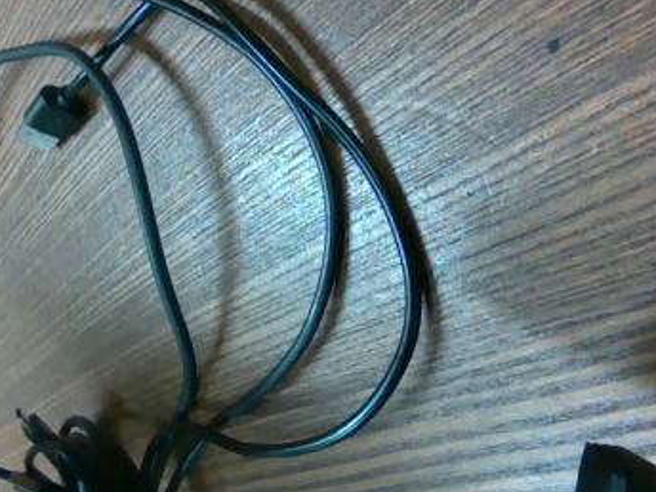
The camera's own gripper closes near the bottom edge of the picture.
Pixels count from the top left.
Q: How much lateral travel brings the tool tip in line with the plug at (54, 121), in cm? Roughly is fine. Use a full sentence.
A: The lateral offset of the plug at (54, 121) from the gripper fingertips is 8 cm to the left.
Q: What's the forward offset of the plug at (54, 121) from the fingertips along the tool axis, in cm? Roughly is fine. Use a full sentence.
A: Counting only the direction the gripper points, the plug at (54, 121) is ahead of the jaw tips by 13 cm.
